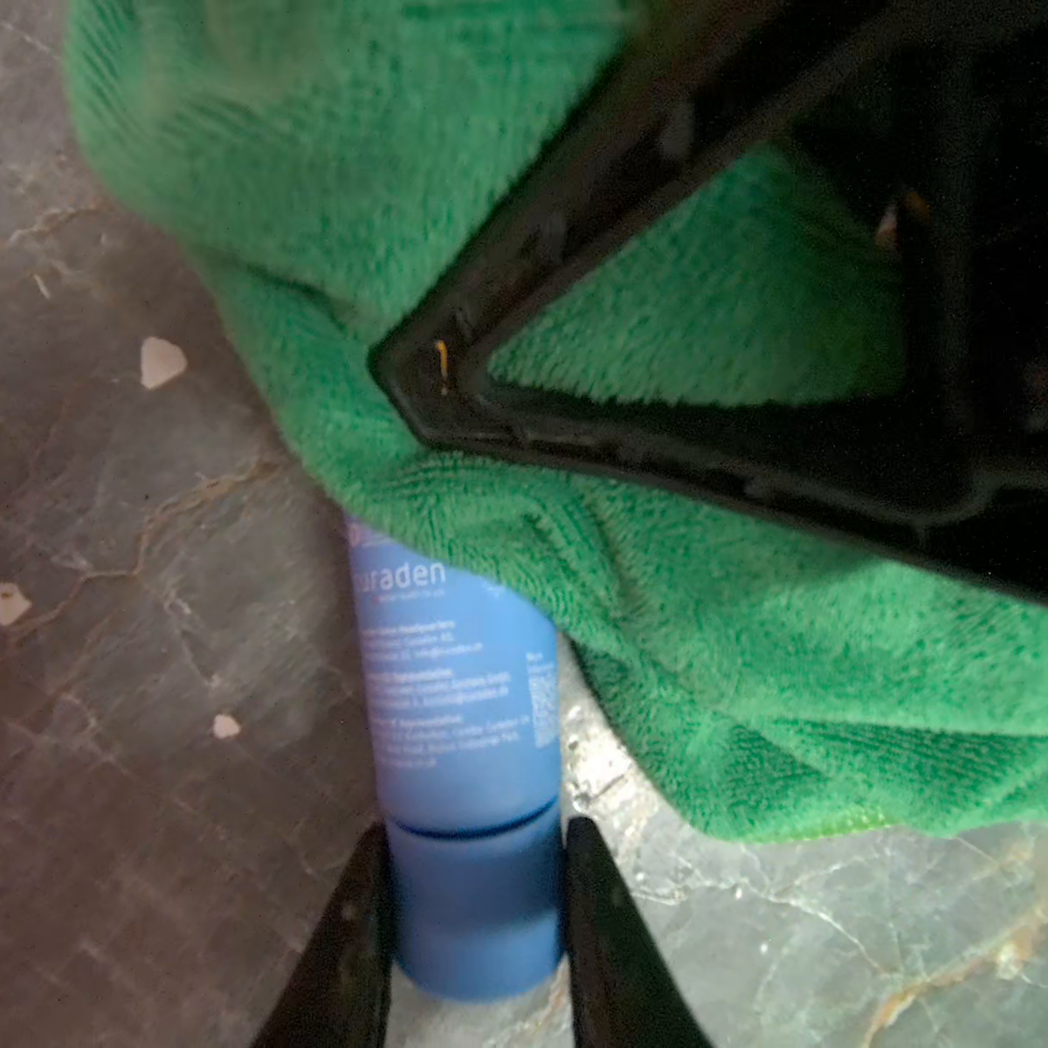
Q: What is the distance between the small blue plastic toothpaste tube near <457, 642> and the green cloth near <823, 689>, measured point to point?
A: approx. 51 mm
Q: How wide is the small blue plastic toothpaste tube, for grasping purposes?
A: approx. 27 mm
Q: At what distance from the camera does the small blue plastic toothpaste tube appear?
A: approx. 83 mm
